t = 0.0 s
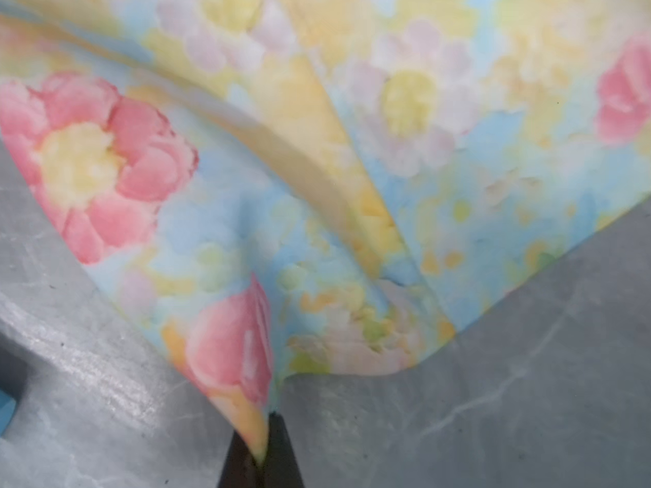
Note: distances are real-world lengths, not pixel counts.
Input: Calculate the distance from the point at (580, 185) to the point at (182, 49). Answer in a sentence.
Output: The distance of the point at (580, 185) from the point at (182, 49) is about 15.2 centimetres.
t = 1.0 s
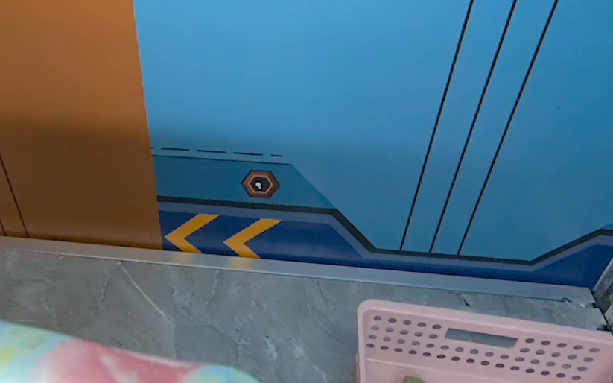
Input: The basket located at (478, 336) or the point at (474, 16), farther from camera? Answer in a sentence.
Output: Between the basket located at (478, 336) and the point at (474, 16), the one lying at greater depth is the basket located at (478, 336).
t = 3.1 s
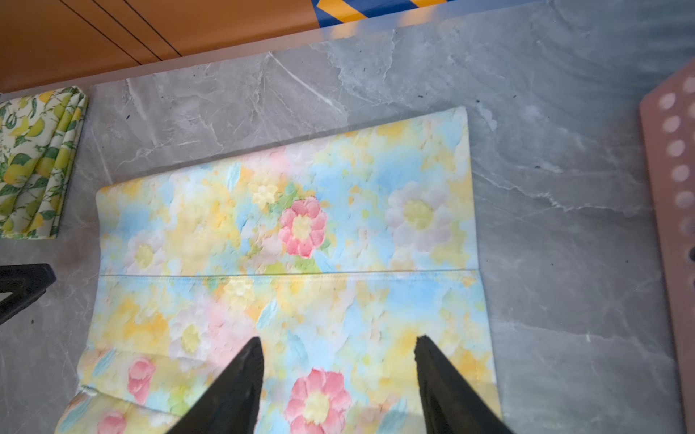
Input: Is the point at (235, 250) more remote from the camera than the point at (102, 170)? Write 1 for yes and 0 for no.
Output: 0
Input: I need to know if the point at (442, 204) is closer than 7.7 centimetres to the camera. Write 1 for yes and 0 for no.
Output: 0
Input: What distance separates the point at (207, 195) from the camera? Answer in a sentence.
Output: The camera is separated from the point at (207, 195) by 24.1 centimetres.
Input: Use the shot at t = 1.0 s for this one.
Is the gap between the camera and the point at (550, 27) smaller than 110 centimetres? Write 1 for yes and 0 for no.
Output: 1
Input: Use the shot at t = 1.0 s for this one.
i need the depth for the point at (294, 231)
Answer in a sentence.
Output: The point at (294, 231) is at a depth of 68.0 centimetres.
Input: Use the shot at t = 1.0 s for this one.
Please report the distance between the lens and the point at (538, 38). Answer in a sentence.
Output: The picture puts the point at (538, 38) at a depth of 51.1 centimetres.
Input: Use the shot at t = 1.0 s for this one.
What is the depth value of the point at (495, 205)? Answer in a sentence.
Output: The picture puts the point at (495, 205) at a depth of 65.4 centimetres.
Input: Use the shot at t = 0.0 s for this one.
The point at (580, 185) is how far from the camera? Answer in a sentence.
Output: The estimated depth of the point at (580, 185) from the camera is 14.8 centimetres.
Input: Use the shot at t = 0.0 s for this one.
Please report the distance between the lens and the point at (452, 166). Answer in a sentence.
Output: The point at (452, 166) sits 13.4 centimetres from the camera.
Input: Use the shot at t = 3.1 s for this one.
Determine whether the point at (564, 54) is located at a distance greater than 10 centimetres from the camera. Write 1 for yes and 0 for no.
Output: 1
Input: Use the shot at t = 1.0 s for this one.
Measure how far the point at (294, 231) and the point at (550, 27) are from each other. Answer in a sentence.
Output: The vector from the point at (294, 231) to the point at (550, 27) has a length of 35.6 centimetres.
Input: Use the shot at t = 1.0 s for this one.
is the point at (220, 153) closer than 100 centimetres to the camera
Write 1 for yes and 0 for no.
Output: 1
